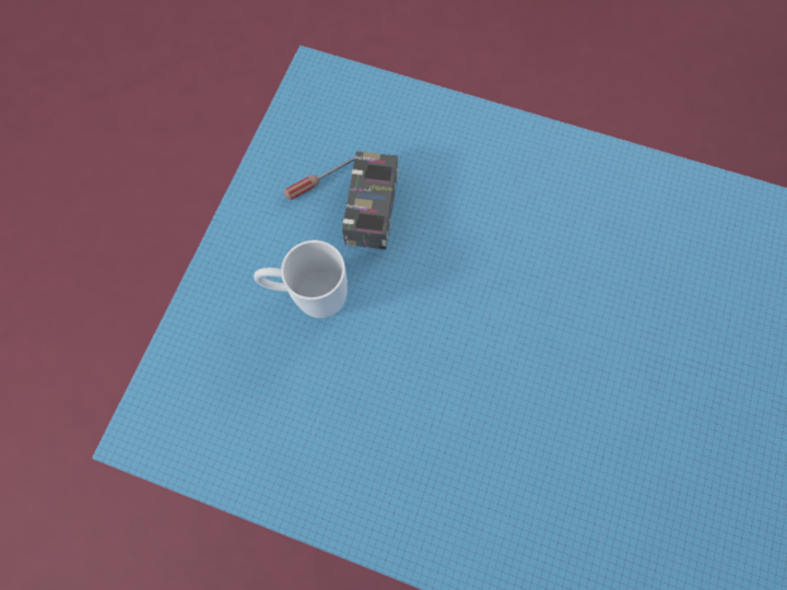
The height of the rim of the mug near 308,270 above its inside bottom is 8 cm.
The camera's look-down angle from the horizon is 71 degrees.
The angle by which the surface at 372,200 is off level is 0 degrees.
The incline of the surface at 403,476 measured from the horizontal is 0 degrees.
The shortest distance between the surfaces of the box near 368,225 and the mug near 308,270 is 4 cm.
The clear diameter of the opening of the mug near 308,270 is 7 cm.
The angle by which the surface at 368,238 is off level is 90 degrees.
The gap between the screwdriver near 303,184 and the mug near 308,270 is 11 cm.
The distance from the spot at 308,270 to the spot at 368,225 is 10 cm.
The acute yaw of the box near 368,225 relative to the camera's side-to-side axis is 82 degrees.
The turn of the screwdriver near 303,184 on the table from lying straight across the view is 32 degrees.
